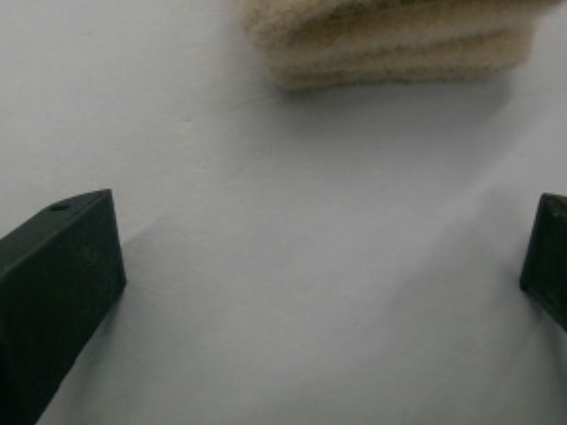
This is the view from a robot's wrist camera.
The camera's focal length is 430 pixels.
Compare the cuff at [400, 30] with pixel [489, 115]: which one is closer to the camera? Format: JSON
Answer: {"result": "cuff at [400, 30]"}
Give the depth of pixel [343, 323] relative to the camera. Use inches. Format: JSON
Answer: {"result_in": 4}
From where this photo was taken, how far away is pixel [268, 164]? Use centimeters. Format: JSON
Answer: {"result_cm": 11}
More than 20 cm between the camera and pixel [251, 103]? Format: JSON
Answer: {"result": false}
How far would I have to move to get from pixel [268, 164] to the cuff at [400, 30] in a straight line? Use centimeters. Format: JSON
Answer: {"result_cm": 5}
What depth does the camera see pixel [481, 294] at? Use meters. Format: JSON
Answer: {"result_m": 0.10}
